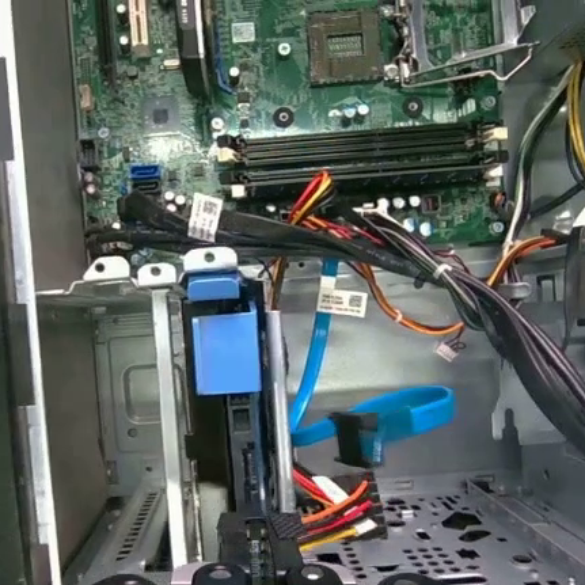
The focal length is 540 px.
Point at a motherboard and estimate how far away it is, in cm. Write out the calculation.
Position in the image: (230, 101)
Edge pixels: (78, 121), (498, 121)
Span in the image = 498 - 78 = 420 px
True span ≈ 24.2 cm
Depth = focal length · true span / span in the image = 540 · 24.2 / 420 = 31.1 cm
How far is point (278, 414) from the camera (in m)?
0.19
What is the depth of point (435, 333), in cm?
30.8
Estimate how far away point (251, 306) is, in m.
0.19
